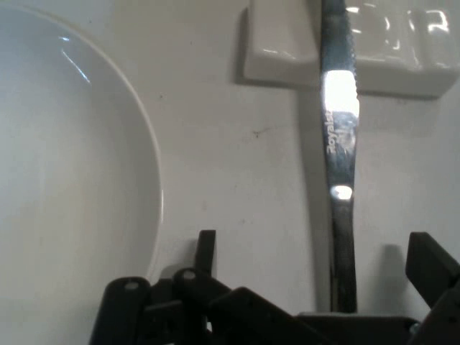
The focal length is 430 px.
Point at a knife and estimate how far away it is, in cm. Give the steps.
Pixel: (340, 144)
Edges: (325, 156), (355, 155)
Size in pixels = √((355 - 325)² + (156 - 155)²) = 30 px
Actual size ≈ 1.3 cm
Depth = focal length × actual size / size in pixels = 430 × 1.3 / 30 = 18.6 cm
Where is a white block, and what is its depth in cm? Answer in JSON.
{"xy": [388, 54], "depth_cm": 20.6}
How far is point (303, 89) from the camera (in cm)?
21.9
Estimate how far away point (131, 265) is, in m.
0.173
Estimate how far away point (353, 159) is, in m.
0.194
